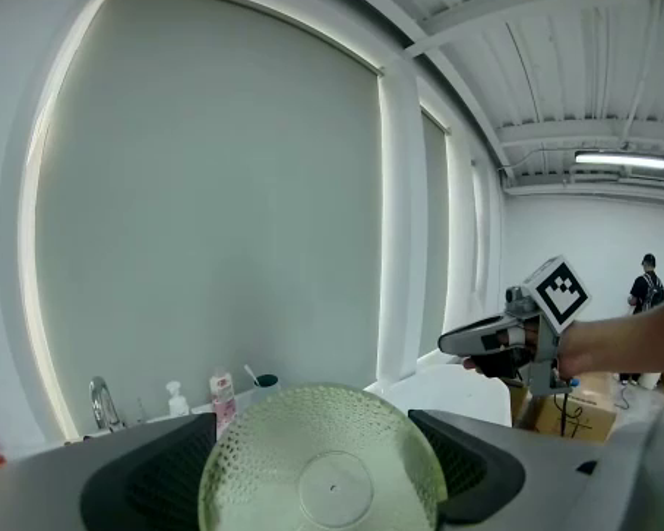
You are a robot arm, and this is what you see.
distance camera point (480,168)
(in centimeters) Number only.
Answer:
240.4
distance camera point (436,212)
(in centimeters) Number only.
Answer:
175.1
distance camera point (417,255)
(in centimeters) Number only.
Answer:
123.3
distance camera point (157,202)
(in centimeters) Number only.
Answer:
56.9
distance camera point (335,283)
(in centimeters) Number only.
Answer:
105.2
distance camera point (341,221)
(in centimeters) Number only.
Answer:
107.6
